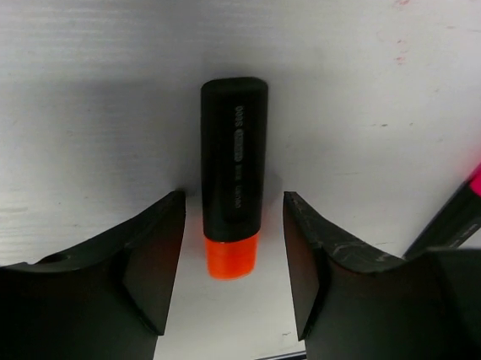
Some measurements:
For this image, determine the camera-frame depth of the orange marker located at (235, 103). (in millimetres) 113
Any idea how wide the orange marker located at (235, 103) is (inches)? 1.0
